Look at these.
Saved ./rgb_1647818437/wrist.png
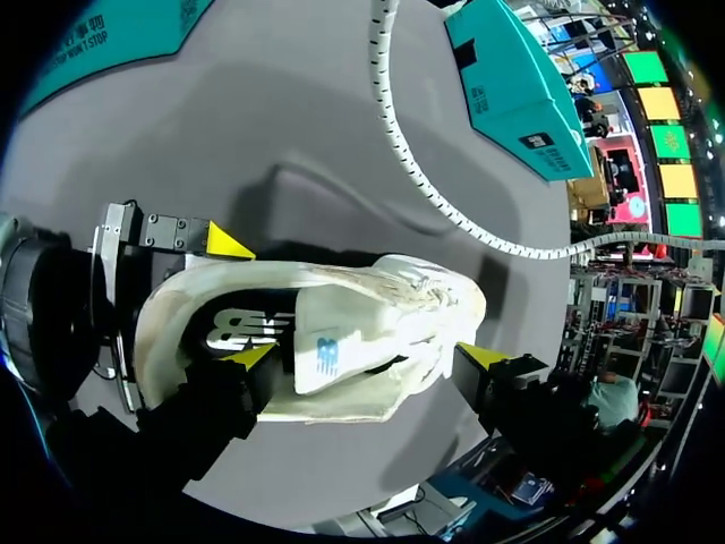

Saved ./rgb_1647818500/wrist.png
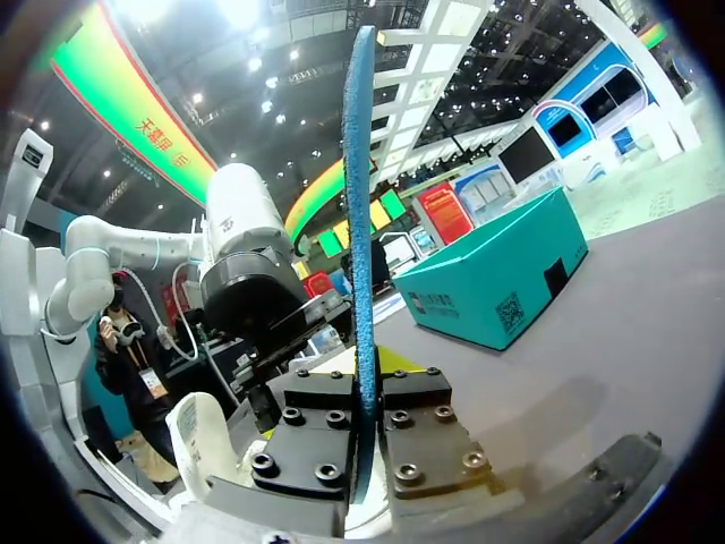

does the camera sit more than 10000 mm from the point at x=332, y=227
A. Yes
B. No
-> B. No
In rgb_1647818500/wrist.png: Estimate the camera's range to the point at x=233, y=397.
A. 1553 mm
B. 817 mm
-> A. 1553 mm
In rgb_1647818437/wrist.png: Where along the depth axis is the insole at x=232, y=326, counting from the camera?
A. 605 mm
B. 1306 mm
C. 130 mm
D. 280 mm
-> C. 130 mm
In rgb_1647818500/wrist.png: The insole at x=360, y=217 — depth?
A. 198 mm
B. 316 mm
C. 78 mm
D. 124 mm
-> C. 78 mm
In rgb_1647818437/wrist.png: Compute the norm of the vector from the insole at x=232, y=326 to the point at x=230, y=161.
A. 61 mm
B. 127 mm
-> B. 127 mm
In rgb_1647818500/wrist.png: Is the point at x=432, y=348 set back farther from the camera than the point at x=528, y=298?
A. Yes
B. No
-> A. Yes
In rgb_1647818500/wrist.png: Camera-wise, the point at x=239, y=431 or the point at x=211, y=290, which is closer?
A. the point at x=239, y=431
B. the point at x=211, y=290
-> B. the point at x=211, y=290
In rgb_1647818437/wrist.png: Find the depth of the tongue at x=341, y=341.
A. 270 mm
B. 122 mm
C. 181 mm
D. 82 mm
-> B. 122 mm
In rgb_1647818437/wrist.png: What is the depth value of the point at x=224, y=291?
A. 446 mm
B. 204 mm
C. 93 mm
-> C. 93 mm
